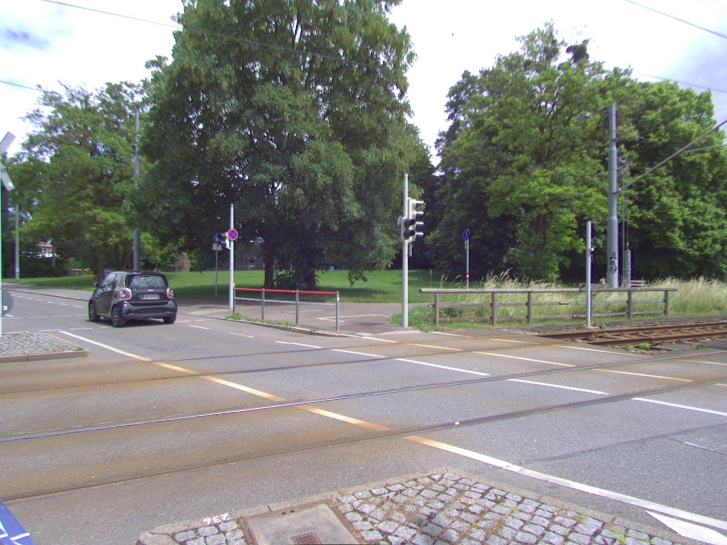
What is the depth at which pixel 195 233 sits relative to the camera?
920 inches

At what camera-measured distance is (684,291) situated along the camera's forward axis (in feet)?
61.1

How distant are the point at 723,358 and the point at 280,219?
58.6 ft

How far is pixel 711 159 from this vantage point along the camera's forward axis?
3174cm

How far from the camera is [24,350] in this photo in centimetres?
736

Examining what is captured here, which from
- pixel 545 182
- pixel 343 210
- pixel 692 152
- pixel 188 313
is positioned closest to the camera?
pixel 188 313

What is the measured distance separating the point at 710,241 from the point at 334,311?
28.9 meters

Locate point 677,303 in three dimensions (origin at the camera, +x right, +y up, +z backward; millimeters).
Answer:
(11753, -1127, -17580)

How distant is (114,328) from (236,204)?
12.7 metres

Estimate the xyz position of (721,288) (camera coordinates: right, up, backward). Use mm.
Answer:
(15435, -678, -20312)

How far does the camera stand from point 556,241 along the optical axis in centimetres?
2976

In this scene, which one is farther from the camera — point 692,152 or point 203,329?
point 692,152

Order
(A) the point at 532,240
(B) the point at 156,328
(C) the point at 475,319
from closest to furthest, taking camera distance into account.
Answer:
1. (B) the point at 156,328
2. (C) the point at 475,319
3. (A) the point at 532,240

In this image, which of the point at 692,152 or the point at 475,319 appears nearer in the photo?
the point at 475,319

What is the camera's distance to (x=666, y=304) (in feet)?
54.7

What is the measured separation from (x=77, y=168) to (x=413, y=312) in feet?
104

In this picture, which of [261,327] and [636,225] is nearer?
[261,327]

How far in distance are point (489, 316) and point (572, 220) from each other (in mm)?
18059

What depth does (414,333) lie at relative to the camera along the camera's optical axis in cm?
1013

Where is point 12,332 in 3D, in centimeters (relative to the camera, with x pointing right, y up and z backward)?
(-675, -112, -841)

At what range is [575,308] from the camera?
1541 cm

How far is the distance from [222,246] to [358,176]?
7.73 m

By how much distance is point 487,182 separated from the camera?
33.9 metres
